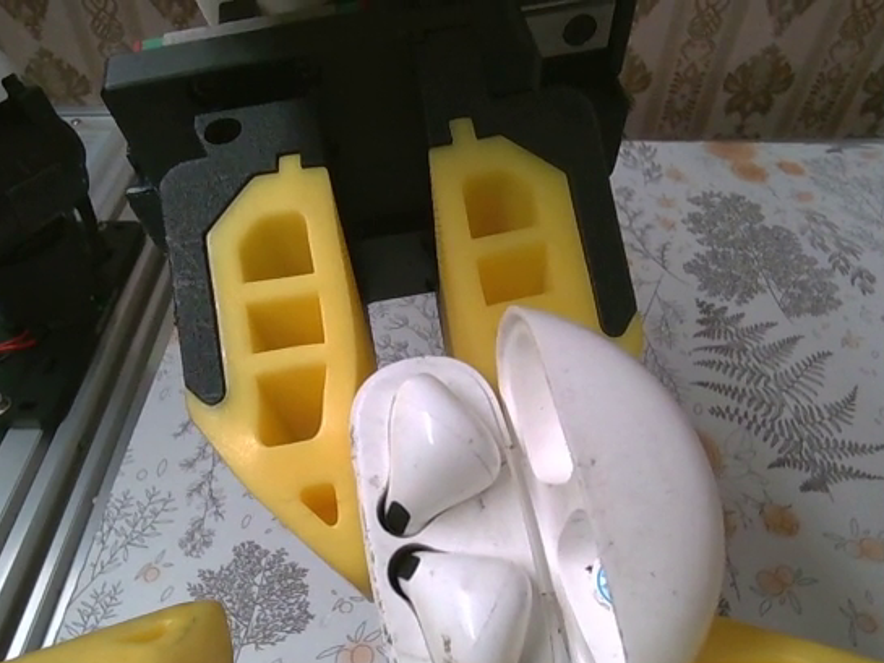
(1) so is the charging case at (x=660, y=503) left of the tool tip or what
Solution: No.
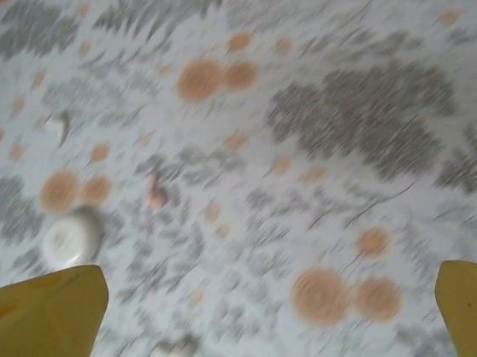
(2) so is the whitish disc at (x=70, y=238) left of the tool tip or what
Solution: Yes.
